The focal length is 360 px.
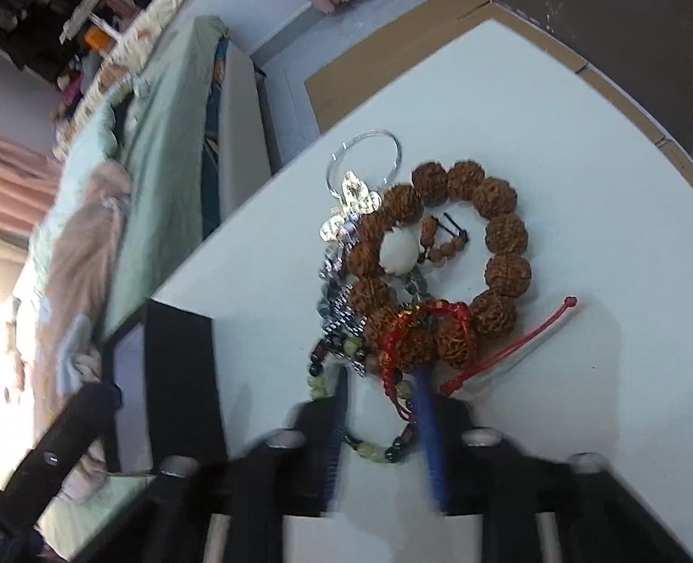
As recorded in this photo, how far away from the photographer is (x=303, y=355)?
19.7cm

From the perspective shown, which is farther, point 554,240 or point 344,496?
point 344,496

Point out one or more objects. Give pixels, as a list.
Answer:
- red cord bracelet [423, 329]
- brown bead bracelet [493, 236]

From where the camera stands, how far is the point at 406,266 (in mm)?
145

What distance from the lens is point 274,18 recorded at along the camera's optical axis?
50.31 inches

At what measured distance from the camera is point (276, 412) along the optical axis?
0.20m

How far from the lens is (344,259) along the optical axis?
0.598ft

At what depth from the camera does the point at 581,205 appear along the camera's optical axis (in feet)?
0.41

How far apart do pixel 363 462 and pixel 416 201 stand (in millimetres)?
130

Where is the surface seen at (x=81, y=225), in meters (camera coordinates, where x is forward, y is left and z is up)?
(0.504, 0.482, 0.098)

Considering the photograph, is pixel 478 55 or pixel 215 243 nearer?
pixel 478 55

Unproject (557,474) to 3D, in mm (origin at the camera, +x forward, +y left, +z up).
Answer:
(61, -47, -44)

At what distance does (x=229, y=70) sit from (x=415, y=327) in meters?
1.25

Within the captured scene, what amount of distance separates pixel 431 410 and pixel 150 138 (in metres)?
0.75

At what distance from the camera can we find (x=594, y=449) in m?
0.10

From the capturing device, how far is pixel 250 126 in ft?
3.10

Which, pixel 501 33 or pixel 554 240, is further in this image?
pixel 501 33

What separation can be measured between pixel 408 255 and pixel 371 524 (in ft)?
0.43
